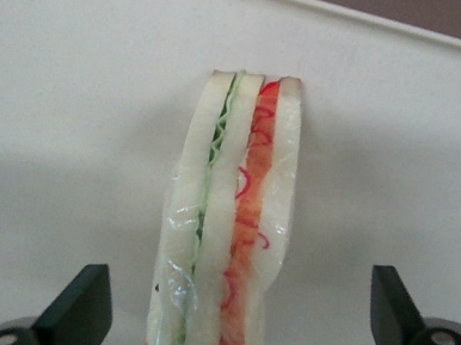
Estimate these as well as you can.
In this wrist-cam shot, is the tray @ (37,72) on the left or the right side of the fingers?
left
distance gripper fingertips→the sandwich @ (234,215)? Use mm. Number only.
21
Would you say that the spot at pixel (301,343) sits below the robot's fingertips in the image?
yes
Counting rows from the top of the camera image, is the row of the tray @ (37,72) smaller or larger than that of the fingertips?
smaller
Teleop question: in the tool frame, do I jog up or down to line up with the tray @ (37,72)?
up
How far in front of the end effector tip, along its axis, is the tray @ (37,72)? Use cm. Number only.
8.2
